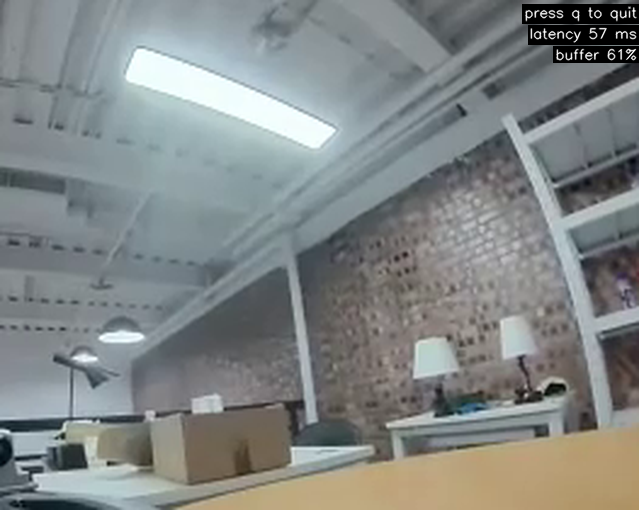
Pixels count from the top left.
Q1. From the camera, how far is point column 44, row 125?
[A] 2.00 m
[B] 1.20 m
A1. [A] 2.00 m

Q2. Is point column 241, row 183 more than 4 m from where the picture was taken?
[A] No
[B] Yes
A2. [A] No

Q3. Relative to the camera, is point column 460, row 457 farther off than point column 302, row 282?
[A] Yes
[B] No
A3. [B] No

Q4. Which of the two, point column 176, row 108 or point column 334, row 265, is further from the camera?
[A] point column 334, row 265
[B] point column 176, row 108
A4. [A] point column 334, row 265

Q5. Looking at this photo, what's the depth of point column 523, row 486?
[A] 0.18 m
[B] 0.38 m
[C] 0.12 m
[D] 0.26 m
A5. [B] 0.38 m

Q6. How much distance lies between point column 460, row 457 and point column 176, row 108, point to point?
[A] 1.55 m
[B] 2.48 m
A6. [B] 2.48 m

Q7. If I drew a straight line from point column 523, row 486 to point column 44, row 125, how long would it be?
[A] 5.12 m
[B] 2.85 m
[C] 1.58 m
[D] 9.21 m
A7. [B] 2.85 m

